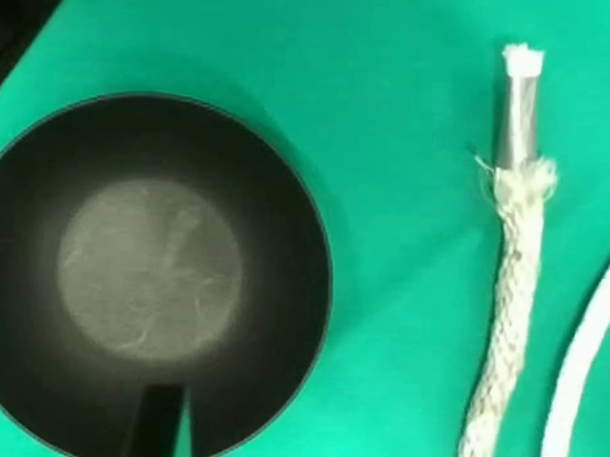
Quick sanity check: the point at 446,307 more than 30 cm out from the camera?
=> Yes
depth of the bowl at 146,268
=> 48.3 cm
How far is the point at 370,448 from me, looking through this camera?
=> 51.1 cm
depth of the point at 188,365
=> 48.6 cm
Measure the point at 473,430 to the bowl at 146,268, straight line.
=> 19.2 cm
